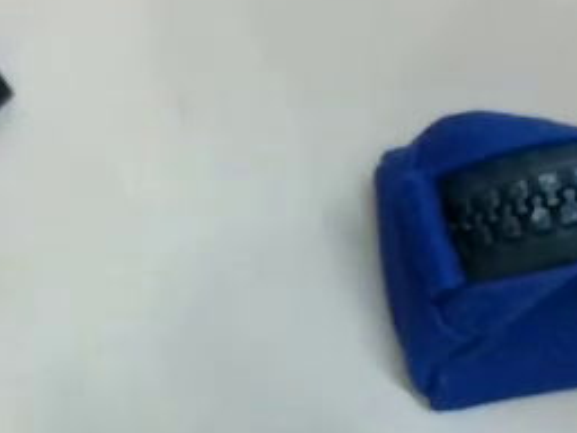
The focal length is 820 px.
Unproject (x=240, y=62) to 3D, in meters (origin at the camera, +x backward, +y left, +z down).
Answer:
(-0.270, 0.016, -0.052)

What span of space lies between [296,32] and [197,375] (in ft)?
0.391

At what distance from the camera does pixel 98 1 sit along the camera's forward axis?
0.268m

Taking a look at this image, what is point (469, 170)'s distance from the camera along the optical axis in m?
0.198

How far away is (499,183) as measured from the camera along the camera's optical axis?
0.192 meters

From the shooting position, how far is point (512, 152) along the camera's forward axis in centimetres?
19.5

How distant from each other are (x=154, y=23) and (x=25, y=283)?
96mm

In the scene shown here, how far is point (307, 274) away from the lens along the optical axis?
10.08 inches

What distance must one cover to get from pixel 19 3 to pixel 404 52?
0.132m

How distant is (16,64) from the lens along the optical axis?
0.848 ft

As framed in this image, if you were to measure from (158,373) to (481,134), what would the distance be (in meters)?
0.117

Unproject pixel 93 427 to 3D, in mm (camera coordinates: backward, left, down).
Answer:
(-234, 58, 62)

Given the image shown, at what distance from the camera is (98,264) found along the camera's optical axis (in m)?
0.247

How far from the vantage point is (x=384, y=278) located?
0.852ft

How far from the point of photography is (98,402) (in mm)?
236

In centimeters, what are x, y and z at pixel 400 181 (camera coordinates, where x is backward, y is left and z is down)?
(-21.7, -2.9, -1.0)

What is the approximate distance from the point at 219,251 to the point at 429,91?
0.300ft
